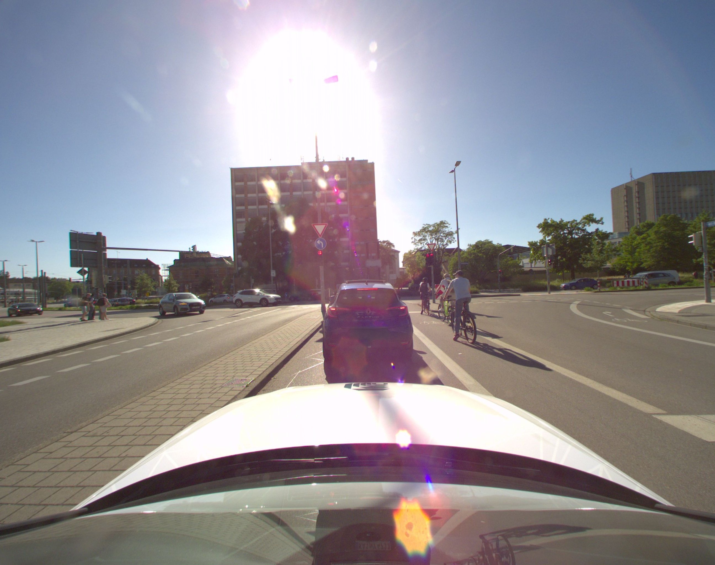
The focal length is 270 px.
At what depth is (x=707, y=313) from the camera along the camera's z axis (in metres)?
9.28

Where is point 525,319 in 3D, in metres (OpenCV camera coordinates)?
(6.18, 1.45, 10.17)

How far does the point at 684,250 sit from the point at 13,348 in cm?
7380

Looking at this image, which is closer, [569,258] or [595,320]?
[595,320]

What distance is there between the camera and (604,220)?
4314cm

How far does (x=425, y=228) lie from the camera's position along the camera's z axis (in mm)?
66188

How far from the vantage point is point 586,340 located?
6658mm

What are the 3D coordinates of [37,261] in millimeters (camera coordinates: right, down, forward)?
(-70171, -4095, 57797)

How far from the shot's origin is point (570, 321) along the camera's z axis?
9437 millimetres

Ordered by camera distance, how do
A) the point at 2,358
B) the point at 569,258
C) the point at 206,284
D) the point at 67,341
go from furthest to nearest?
the point at 206,284, the point at 569,258, the point at 67,341, the point at 2,358

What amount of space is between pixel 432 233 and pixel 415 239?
4.70m

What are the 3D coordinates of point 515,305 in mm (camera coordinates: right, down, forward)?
(8450, 1333, 14785)

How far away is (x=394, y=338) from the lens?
492 cm

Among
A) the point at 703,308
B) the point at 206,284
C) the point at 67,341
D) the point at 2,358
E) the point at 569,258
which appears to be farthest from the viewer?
the point at 206,284

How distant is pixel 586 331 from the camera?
7669mm

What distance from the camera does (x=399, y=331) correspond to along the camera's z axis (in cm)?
501

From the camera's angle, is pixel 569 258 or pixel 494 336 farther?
pixel 569 258

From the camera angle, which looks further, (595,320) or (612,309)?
(612,309)

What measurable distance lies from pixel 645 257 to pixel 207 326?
79.7 m

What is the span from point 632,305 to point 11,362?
22045 mm

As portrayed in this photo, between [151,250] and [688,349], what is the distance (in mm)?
30449

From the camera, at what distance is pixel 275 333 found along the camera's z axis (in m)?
7.81

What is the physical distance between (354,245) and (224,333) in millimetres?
71995
